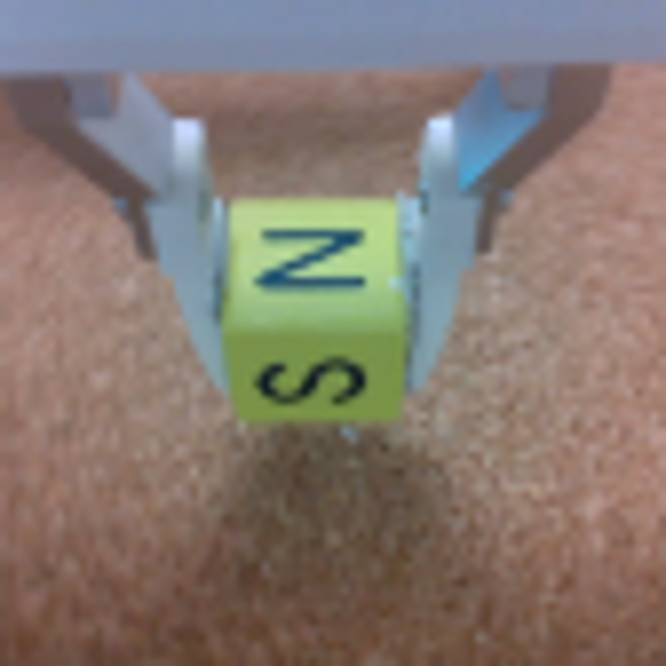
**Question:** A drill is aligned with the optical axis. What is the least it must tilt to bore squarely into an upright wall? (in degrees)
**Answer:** about 50 degrees

